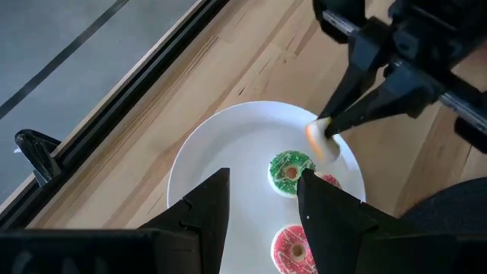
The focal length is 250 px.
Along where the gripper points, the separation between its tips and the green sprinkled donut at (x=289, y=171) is 0.14 m.
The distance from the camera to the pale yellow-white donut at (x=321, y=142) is 0.21 m.
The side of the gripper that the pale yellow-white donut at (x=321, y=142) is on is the right.
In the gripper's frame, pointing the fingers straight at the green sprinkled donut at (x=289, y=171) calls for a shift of 0.04 m to the right and 0.07 m down.
